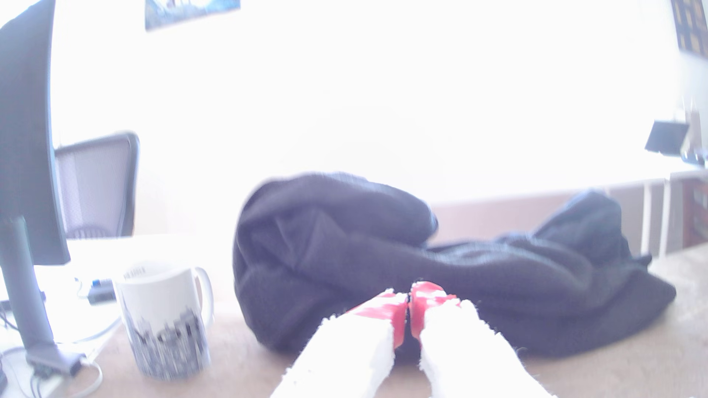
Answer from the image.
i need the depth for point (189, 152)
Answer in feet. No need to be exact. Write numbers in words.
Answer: five feet
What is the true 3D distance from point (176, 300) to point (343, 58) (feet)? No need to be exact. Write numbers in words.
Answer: four feet
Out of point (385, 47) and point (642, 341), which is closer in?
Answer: point (642, 341)
